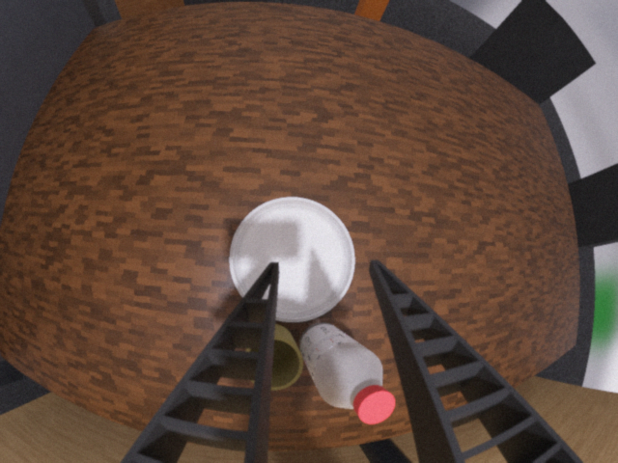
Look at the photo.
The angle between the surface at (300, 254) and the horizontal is 0°.
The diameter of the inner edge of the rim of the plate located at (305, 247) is 170 millimeters.
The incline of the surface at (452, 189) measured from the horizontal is 0°.
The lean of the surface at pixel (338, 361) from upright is 27°.
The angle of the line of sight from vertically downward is 14°.
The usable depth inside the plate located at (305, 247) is 15 millimeters.
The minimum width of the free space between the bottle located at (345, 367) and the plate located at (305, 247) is 12 millimeters.
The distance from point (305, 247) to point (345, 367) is 200 millimeters.
